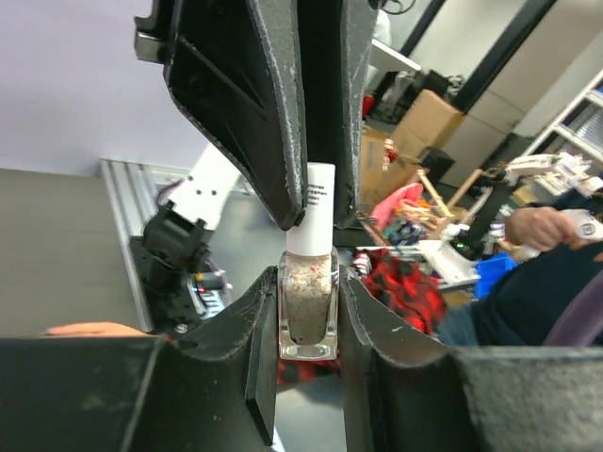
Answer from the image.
How long would the bottle seen at x=308, y=266 be if I held it up to a ruler? Reply in plain English.
=> Approximately 2.6 in.
I'm curious how wide the bottle seen at x=308, y=266 is. Reply in plain English.
=> Roughly 0.8 in.
distance from camera to the white cap seen at x=308, y=239? Reply in plain English.
=> 4.7 in or so.
